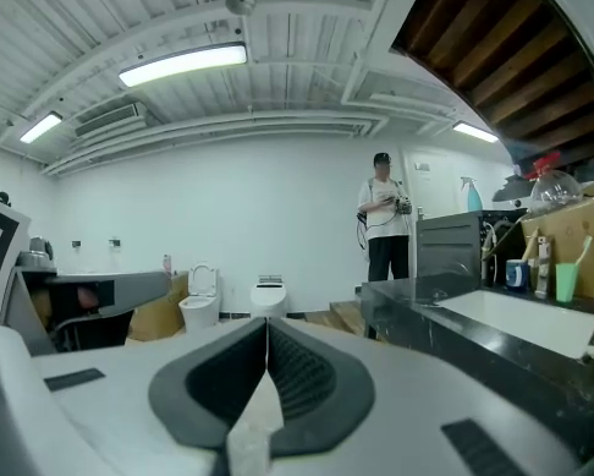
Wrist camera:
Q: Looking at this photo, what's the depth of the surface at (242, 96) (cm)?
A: about 188.3 centimeters
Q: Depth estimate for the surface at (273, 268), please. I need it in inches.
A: about 91.6 inches
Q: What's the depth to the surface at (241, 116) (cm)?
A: about 185.1 centimeters
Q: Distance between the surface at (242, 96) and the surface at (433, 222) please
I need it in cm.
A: about 240.9 centimeters
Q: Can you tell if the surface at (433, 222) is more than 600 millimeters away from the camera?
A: yes
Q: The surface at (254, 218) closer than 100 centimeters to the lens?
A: no
